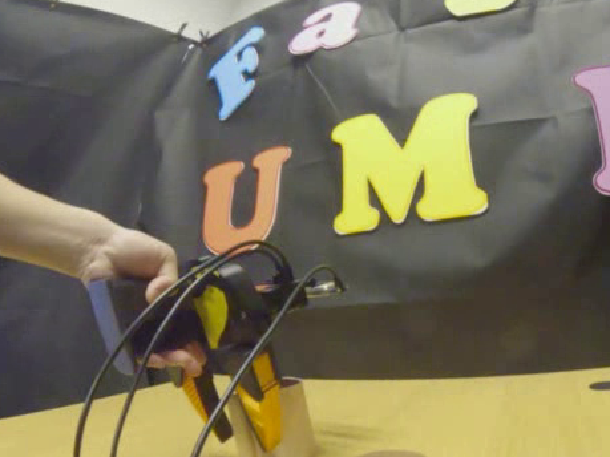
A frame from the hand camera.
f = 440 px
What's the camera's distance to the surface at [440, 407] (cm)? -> about 55.1 cm
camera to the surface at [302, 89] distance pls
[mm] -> about 1177 mm
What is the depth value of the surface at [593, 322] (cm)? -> about 61.3 cm
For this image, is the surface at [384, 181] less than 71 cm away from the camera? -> nope
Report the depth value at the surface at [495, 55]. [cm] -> about 85.2 cm
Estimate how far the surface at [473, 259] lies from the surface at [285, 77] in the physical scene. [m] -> about 0.863 m
